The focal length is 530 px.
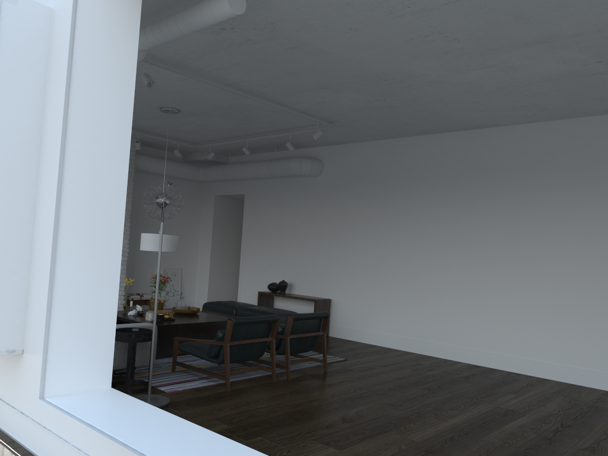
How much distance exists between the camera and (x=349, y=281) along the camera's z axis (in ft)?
28.2

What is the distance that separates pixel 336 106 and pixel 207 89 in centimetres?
161

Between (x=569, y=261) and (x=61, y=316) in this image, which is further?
(x=569, y=261)

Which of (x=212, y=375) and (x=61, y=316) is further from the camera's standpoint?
(x=212, y=375)

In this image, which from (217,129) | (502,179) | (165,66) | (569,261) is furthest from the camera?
(217,129)

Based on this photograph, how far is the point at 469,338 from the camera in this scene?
7167 mm

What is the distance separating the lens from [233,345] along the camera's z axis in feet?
16.9

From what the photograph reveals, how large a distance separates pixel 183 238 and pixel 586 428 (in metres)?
8.26

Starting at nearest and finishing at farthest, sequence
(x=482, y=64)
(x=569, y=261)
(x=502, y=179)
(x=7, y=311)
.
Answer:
(x=7, y=311)
(x=482, y=64)
(x=569, y=261)
(x=502, y=179)

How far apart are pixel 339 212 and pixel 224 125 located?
2359 millimetres

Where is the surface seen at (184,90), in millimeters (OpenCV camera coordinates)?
(-1442, -1665, 6376)

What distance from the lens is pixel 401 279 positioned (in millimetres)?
7937

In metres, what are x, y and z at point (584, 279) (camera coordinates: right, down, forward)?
(3.35, 0.62, 6.28)

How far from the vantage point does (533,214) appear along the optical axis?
6734mm

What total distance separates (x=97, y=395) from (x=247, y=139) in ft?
21.3

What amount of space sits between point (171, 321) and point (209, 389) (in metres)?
1.70

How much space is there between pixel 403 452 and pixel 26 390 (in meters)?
2.59

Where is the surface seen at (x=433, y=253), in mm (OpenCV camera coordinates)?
(1876, 374, 7615)

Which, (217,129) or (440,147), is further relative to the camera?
(217,129)

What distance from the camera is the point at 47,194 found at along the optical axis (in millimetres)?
3470

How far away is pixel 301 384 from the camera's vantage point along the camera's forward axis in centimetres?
544

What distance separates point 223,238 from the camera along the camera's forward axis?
37.0 feet

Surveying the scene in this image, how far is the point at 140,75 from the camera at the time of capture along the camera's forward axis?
19.3ft
